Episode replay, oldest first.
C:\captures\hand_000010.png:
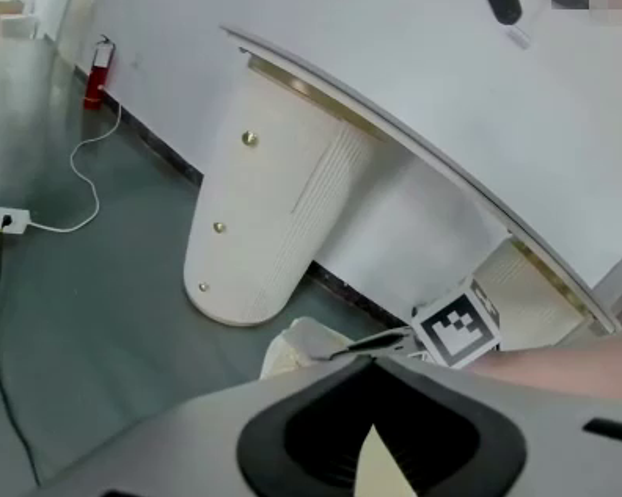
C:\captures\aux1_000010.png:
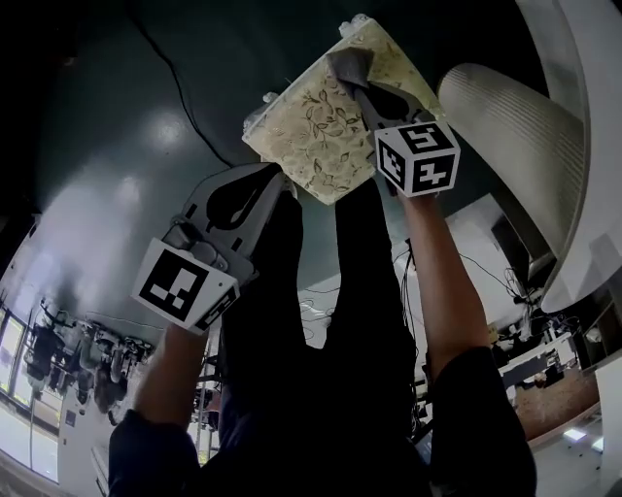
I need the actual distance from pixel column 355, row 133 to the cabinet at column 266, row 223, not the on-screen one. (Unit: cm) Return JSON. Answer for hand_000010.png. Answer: {"answer_cm": 27}
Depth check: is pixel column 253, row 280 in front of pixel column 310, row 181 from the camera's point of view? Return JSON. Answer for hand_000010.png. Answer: {"answer": false}
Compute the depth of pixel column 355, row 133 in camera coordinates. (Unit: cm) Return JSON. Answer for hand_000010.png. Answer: {"answer_cm": 42}
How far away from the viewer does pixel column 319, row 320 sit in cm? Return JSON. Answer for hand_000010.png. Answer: {"answer_cm": 98}
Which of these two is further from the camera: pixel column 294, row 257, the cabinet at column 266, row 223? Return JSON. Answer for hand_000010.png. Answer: {"answer": "pixel column 294, row 257"}
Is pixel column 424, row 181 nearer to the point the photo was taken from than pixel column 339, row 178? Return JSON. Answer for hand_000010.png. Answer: {"answer": false}
